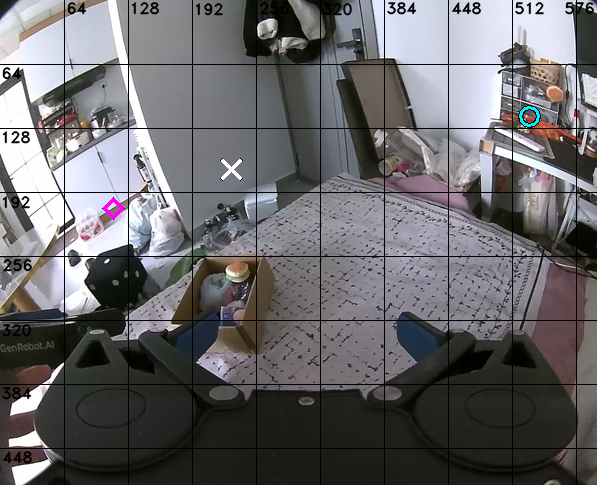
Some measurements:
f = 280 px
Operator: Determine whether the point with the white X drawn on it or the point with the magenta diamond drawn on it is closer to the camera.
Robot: the point with the white X drawn on it
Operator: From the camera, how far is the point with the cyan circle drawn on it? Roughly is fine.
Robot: roughly 61 cm
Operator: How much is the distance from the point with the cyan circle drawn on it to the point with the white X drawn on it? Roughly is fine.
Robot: roughly 157 cm
